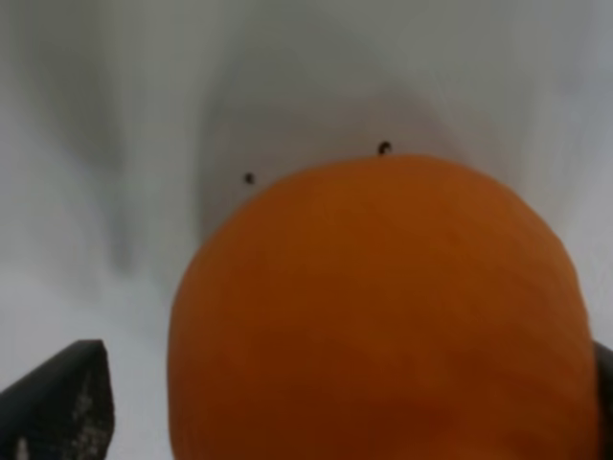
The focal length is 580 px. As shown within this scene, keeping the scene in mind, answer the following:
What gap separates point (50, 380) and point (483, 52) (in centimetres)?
9.9

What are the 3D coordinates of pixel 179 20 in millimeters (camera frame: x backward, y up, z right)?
(-114, 41, -25)

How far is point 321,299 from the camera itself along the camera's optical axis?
0.291ft

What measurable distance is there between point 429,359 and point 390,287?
1.2cm

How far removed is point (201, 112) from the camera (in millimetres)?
120

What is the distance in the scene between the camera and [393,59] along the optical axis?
116mm

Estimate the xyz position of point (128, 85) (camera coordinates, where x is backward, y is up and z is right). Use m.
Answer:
(-0.118, 0.029, -0.036)

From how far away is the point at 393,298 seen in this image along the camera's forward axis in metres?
0.087

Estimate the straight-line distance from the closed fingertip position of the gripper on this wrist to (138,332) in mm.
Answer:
46

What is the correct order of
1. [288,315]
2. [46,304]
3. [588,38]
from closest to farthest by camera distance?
[288,315] → [588,38] → [46,304]

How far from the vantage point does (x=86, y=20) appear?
0.375ft

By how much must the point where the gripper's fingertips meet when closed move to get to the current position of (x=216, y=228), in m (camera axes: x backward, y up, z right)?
(-0.010, 0.030, -0.023)

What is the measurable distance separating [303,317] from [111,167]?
6.0 centimetres

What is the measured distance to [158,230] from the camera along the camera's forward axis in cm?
12.8

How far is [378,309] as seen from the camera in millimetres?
86

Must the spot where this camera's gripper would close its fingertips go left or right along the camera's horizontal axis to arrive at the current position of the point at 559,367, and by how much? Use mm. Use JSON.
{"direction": "right", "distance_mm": 36}

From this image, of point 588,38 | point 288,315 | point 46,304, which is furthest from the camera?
point 46,304

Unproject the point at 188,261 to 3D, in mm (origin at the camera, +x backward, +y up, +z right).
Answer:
(-131, -7, -27)

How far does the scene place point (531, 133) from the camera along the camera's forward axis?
0.120m

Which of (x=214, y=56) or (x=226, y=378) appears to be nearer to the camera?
(x=226, y=378)

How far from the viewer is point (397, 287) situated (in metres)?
0.088

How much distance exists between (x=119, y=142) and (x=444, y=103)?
6.7cm

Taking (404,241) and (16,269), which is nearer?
(404,241)

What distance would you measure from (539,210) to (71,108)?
0.100 metres

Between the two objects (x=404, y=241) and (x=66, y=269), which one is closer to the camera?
(x=404, y=241)

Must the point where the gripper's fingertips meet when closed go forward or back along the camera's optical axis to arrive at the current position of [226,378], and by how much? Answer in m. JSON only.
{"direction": "back", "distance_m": 0.030}

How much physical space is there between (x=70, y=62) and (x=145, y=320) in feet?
0.191
